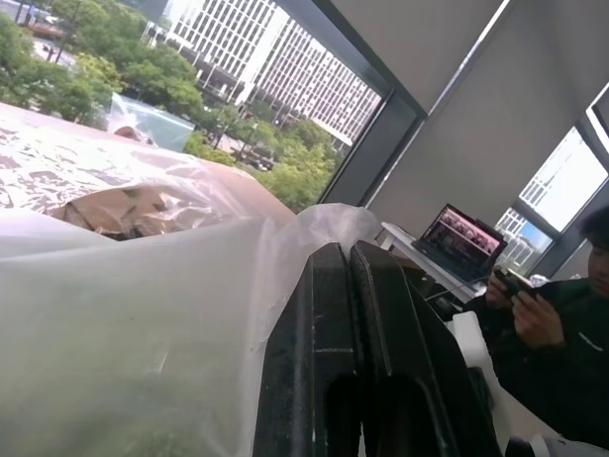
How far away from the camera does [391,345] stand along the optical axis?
0.197 feet

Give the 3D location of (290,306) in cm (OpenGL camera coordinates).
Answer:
(-0.3, -1.5, -7.3)

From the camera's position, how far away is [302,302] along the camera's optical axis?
7.1 centimetres

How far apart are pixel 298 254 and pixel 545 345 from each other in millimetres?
965

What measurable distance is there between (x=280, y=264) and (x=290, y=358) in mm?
56

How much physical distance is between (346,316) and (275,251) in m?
0.058

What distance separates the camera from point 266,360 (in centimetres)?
6.7

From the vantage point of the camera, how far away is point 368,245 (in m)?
0.094

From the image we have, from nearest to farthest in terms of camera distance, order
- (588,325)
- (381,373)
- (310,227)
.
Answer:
(381,373) → (310,227) → (588,325)

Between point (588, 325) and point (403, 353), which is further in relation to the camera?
point (588, 325)

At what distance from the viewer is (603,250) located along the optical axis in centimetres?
86.0

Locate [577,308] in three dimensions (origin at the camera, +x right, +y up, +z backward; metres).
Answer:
(0.630, -0.184, -0.880)

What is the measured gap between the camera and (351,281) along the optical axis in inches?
3.11

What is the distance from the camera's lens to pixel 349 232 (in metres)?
0.107

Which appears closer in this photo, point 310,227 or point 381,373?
point 381,373

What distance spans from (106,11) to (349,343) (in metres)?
1.160

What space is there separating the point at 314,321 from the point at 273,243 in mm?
61

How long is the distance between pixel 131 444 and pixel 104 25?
3.605 ft

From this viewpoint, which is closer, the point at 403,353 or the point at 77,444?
the point at 403,353

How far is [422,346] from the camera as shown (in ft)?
0.198

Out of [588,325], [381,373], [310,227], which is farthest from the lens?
[588,325]

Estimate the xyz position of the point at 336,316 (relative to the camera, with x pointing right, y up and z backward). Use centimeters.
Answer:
(0.5, -1.5, -6.6)

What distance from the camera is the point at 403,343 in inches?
2.38
